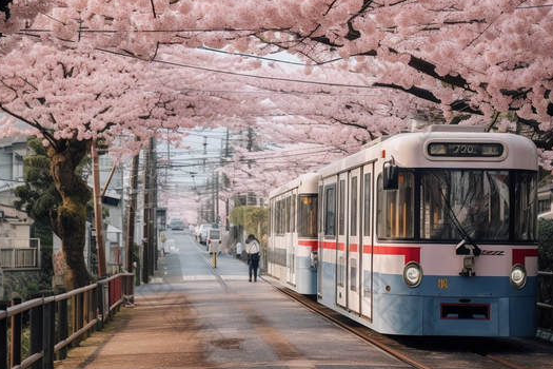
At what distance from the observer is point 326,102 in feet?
93.7

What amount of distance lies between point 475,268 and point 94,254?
3760 centimetres

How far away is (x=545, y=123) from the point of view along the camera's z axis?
64.4ft

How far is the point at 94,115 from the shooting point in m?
23.4

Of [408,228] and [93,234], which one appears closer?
[408,228]

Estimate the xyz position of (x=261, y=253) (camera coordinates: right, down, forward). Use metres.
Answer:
(-0.92, 4.29, 58.06)

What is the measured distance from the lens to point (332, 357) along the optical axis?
12363 millimetres

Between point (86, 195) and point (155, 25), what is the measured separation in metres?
10.2

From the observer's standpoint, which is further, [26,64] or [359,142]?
[359,142]

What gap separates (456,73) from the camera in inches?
606

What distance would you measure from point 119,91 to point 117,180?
152 ft

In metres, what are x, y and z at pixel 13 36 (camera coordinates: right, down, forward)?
(-3.04, -1.71, 10.76)

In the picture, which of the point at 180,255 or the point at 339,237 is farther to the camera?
the point at 180,255

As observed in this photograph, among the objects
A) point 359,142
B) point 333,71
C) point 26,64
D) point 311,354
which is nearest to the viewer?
point 311,354

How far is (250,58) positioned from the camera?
915 inches

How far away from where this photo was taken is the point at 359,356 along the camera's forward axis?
12.6 m

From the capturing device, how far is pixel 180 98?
25579 millimetres

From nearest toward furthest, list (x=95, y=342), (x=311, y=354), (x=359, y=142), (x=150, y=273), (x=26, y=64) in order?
(x=311, y=354) → (x=95, y=342) → (x=26, y=64) → (x=359, y=142) → (x=150, y=273)

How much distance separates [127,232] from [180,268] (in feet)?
62.6

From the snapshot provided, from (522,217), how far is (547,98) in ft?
10.8

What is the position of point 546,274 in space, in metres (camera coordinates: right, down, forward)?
(4.52, 1.51, 15.65)

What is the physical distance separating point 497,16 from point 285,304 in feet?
40.3

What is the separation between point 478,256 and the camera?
1314 centimetres
